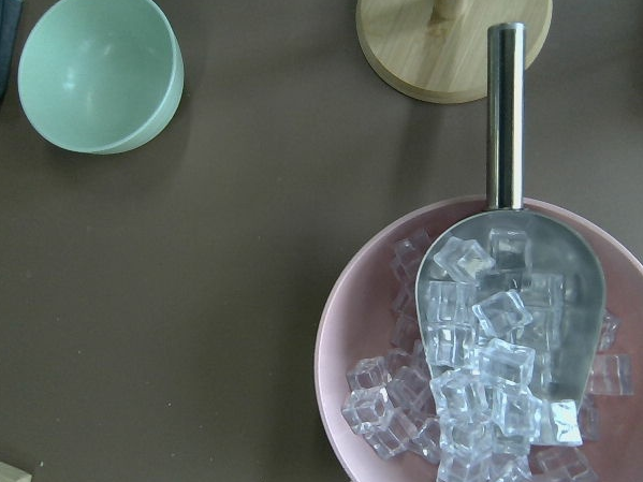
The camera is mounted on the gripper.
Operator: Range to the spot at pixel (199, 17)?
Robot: Roughly 43.7 centimeters.
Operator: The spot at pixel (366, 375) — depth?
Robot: I'd estimate 32.7 centimeters.
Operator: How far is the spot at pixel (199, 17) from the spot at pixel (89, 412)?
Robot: roughly 35.1 centimeters
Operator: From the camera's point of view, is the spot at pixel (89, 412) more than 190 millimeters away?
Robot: yep
